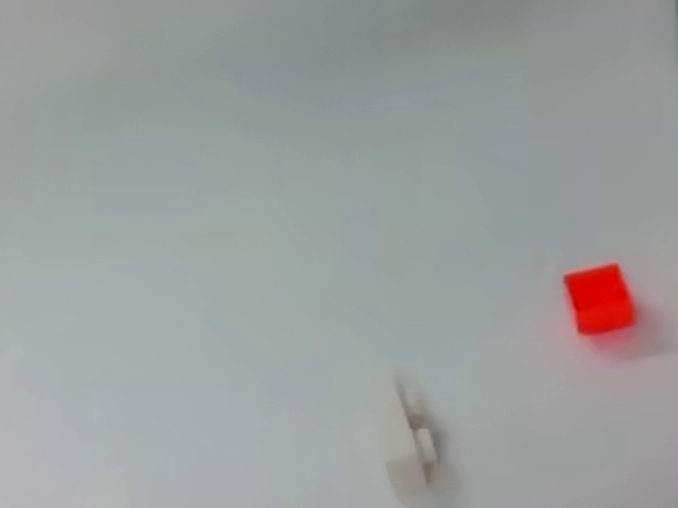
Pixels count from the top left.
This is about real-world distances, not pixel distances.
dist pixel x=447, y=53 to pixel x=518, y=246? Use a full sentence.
The distance separating pixel x=447, y=53 and pixel x=518, y=246 is roughly 10.5 cm.
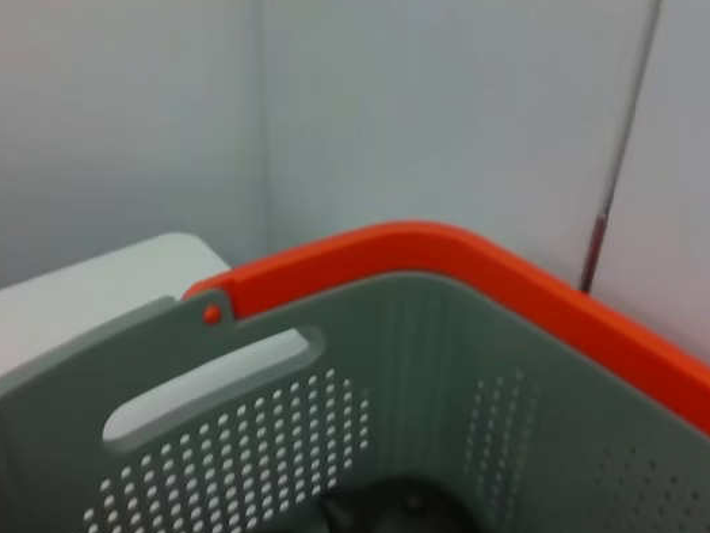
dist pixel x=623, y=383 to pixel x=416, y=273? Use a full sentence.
The distance separating pixel x=623, y=383 and pixel x=416, y=273 is roughly 11.0 cm.
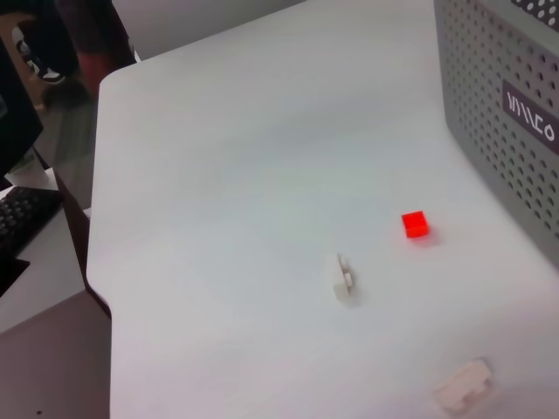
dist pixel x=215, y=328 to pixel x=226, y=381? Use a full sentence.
The distance separating pixel x=215, y=328 and pixel x=226, y=381 is roughly 4.5 cm.
